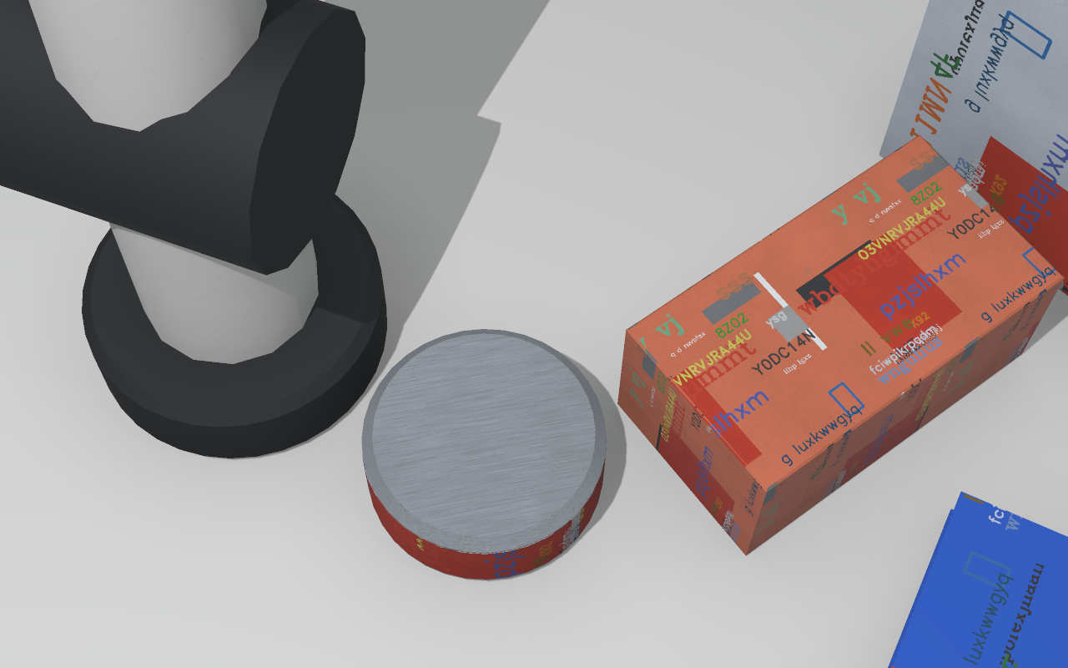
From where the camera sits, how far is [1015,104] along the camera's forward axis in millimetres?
611

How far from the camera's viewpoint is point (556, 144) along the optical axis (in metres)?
0.695

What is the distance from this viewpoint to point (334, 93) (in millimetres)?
522

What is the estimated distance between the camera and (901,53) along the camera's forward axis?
717 mm

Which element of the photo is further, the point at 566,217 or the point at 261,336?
the point at 566,217

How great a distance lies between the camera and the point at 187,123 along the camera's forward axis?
479 millimetres

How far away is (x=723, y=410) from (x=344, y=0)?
267 mm

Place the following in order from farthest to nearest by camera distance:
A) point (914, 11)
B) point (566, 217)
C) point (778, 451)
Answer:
point (914, 11) → point (566, 217) → point (778, 451)

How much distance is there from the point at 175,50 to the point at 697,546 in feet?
0.874

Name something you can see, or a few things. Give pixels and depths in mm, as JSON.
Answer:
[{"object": "box", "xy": [833, 341], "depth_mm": 587}]

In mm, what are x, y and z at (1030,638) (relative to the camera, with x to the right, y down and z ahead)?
(167, 102, 582)

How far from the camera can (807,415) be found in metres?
0.574

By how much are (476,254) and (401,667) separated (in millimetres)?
166

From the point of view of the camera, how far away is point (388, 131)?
0.697 m

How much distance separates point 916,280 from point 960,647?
0.411ft

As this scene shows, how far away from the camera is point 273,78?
47.7 cm

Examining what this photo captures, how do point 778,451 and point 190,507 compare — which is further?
point 190,507

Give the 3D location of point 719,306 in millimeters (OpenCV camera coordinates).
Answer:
(64, -9, 592)
